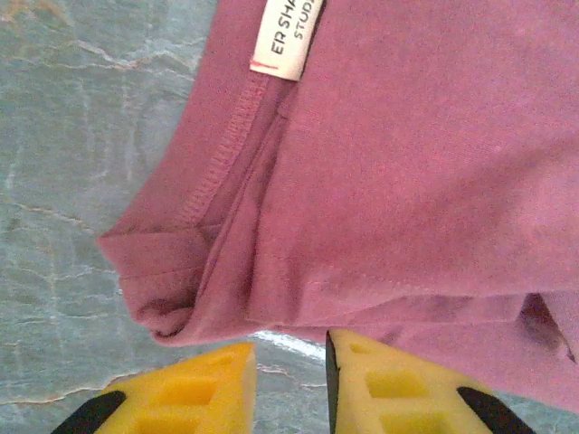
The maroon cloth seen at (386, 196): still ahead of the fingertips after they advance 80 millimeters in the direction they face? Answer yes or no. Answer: no
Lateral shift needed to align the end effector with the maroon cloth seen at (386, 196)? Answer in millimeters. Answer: Maybe 34 millimeters to the right.
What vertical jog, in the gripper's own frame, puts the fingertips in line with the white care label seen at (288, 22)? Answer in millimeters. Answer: You'd move 79 millimeters up.
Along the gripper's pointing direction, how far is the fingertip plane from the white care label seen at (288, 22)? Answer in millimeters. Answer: 61 millimeters forward.
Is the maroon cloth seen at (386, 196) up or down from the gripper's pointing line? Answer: Move up.
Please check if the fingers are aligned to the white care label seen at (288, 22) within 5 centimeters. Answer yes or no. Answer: no
